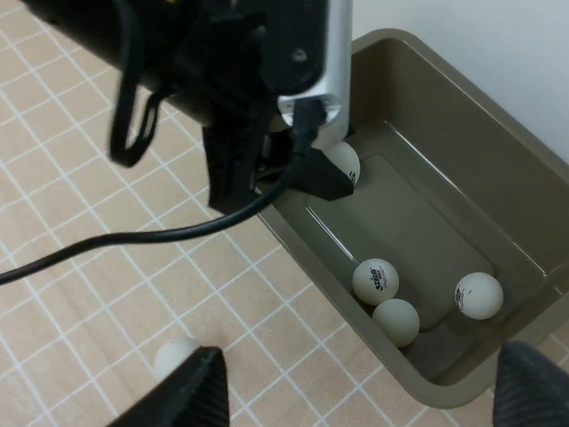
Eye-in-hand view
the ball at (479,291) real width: 3.9 cm
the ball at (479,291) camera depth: 47.0 cm
